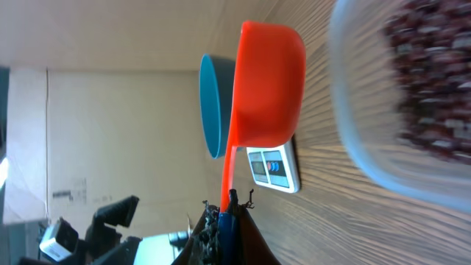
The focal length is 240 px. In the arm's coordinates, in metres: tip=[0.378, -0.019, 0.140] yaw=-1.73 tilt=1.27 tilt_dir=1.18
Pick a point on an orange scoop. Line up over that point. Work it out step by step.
Orange scoop: at (270, 62)
Going straight down, the gripper lands: right of the picture
Gap right in the picture ≈ -0.013 m
Gap up in the picture ≈ 0.061 m
Picture right, in the arm's axes = (cos(yaw), sin(yaw)) = (cos(-1.73), sin(-1.73)) = (-0.159, -0.987)
Picture up, in the arm's axes = (-sin(yaw), cos(yaw)) = (0.987, -0.159)
Move = gap right × picture right + gap up × picture up = -0.013 × (-0.159, -0.987) + 0.061 × (0.987, -0.159) = (0.062, 0.003) m
Goal = tip + move = (0.378, -0.019) + (0.062, 0.003) = (0.440, -0.016) m
Distance to move = √(0.062² + 0.003²) = 0.062 m
Lined up to begin with (within 0.02 m)? 0.062 ≥ 0.02, so no
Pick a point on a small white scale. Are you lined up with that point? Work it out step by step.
Small white scale: at (272, 161)
Going straight down, the gripper lands: right of the picture
Gap right in the picture ≈ -0.236 m
Gap up in the picture ≈ -0.066 m
Picture right, in the arm's axes = (cos(yaw), sin(yaw)) = (cos(-1.73), sin(-1.73)) = (-0.159, -0.987)
Picture up, in the arm's axes = (-sin(yaw), cos(yaw)) = (0.987, -0.159)
Move = gap right × picture right + gap up × picture up = -0.236 × (-0.159, -0.987) + (-0.066) × (0.987, -0.159) = (-0.028, 0.243) m
Goal = tip + move = (0.378, -0.019) + (-0.028, 0.243) = (0.350, 0.224) m
Distance to move = √((-0.028)² + 0.243²) = 0.245 m
Lined up (within 0.02 m)? 0.245 ≥ 0.02, so no
